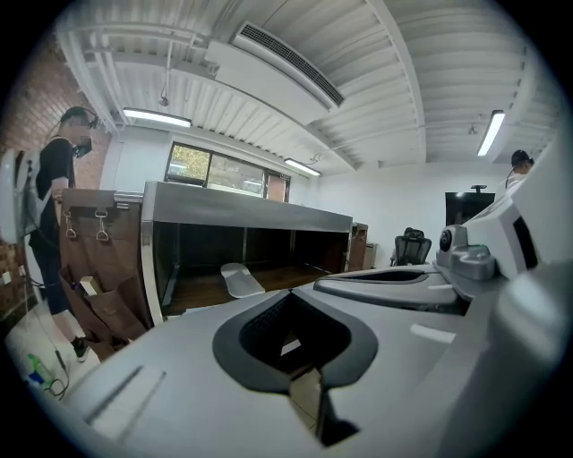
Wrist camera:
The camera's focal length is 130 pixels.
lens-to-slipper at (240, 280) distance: 0.44 m
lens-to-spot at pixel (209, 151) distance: 2.78 m
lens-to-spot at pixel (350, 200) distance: 3.58 m
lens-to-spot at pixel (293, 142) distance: 2.86 m
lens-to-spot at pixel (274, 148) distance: 3.23 m
